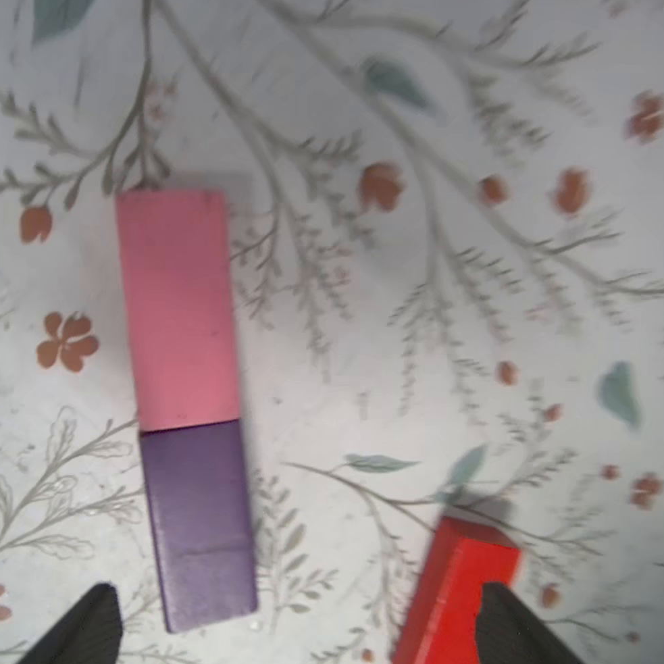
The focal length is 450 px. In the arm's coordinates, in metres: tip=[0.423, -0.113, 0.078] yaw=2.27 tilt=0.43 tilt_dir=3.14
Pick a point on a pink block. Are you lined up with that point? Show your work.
Pink block: at (175, 309)
Spot straight below the gripper: (254, 506)
Offset right in the picture ≈ -0.021 m
Offset up in the picture ≈ 0.056 m
Picture right, in the arm's axes = (cos(yaw), sin(yaw)) = (cos(2.27), sin(2.27)) = (-0.644, 0.765)
Picture up, in the arm's axes = (-sin(yaw), cos(yaw)) = (-0.765, -0.644)
Move = offset right × picture right + offset up × picture up = -0.021 × (-0.644, 0.765) + 0.056 × (-0.765, -0.644) = (-0.029, -0.052) m
Goal = tip + move = (0.423, -0.113) + (-0.029, -0.052) = (0.394, -0.165) m
Distance to move = √((-0.029)² + (-0.052)²) = 0.060 m
Lined up (within 0.02 m)? 0.060 ≥ 0.02, so no
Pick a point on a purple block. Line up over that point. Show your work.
Purple block: at (200, 525)
Spot straight below the gripper: (254, 506)
Offset right in the picture ≈ -0.016 m
Offset up in the picture ≈ -0.004 m
Picture right, in the arm's axes = (cos(yaw), sin(yaw)) = (cos(2.27), sin(2.27)) = (-0.644, 0.765)
Picture up, in the arm's axes = (-sin(yaw), cos(yaw)) = (-0.765, -0.644)
Move = offset right × picture right + offset up × picture up = -0.016 × (-0.644, 0.765) + (-0.004) × (-0.765, -0.644) = (0.013, -0.010) m
Goal = tip + move = (0.423, -0.113) + (0.013, -0.010) = (0.436, -0.123) m
Distance to move = √(0.013² + (-0.010)²) = 0.016 m
Already lined up (within 0.02 m)? 0.016 < 0.02, so yes
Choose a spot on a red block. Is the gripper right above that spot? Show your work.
Red block: at (448, 609)
Spot straight below the gripper: (254, 506)
Offset right in the picture ≈ 0.068 m
Offset up in the picture ≈ -0.047 m
Picture right, in the arm's axes = (cos(yaw), sin(yaw)) = (cos(2.27), sin(2.27)) = (-0.644, 0.765)
Picture up, in the arm's axes = (-sin(yaw), cos(yaw)) = (-0.765, -0.644)
Move = offset right × picture right + offset up × picture up = 0.068 × (-0.644, 0.765) + (-0.047) × (-0.765, -0.644) = (-0.008, 0.082) m
Goal = tip + move = (0.423, -0.113) + (-0.008, 0.082) = (0.415, -0.031) m
Distance to move = √((-0.008)² + 0.082²) = 0.082 m
Lined up (within 0.02 m)? 0.082 ≥ 0.02, so no
